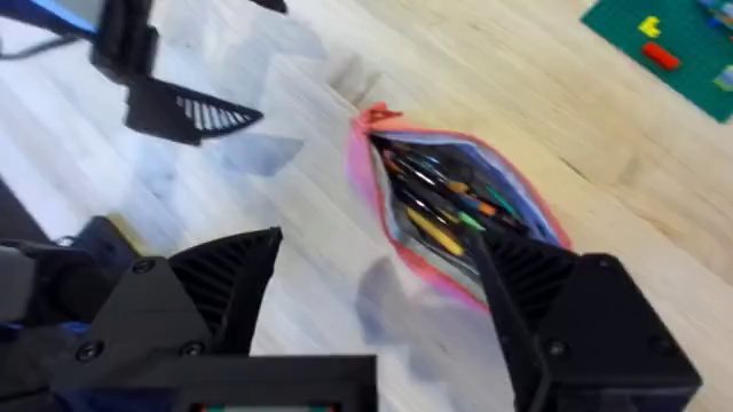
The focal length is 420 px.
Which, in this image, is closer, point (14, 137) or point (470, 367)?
point (470, 367)

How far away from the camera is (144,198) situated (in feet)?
1.604

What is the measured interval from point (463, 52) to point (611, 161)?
18.2 centimetres

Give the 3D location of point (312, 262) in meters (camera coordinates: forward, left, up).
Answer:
(0.437, 0.062, -0.066)

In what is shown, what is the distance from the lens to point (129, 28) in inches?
12.74

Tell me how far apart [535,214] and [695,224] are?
17.0cm

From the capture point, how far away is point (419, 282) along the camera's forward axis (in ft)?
1.350

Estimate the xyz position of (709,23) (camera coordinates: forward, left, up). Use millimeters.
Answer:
(390, -314, 164)

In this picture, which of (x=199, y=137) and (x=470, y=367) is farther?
(x=470, y=367)

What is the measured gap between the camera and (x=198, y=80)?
1.630ft

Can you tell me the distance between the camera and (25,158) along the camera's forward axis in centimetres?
53.2

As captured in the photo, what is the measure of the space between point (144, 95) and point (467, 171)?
273 mm

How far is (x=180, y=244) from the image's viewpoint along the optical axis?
1.549 ft

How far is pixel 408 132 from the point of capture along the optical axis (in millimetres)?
335

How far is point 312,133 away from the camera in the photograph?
0.459 meters

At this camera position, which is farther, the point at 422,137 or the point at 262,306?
the point at 262,306

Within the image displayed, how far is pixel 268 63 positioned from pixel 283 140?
9.5 centimetres

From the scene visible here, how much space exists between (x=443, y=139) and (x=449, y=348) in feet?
0.662

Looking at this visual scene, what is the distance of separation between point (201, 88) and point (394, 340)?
360 mm

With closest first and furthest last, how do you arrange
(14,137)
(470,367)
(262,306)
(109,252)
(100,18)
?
(100,18) < (470,367) < (262,306) < (109,252) < (14,137)

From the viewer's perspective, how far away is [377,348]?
0.411 metres

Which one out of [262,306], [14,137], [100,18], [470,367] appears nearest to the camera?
[100,18]

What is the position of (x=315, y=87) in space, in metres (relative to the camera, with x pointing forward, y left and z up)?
(0.466, 0.062, 0.125)
